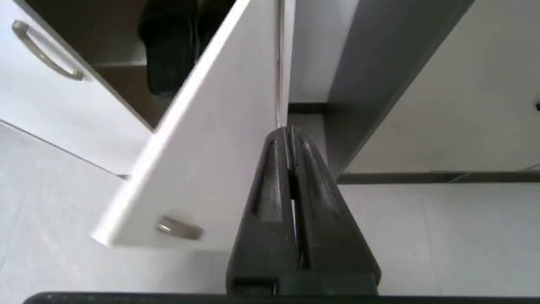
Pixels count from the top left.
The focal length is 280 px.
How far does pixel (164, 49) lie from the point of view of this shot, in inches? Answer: I'd say 18.4 in.
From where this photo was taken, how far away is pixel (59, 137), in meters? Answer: 0.654 m, roughly.
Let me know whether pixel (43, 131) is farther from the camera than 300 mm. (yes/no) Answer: Yes.
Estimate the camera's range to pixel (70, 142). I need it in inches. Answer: The depth is 27.1 in.
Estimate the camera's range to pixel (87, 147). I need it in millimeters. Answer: Roughly 725 mm from the viewpoint.
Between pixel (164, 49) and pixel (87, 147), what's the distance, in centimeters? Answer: I'd say 43.1 cm.
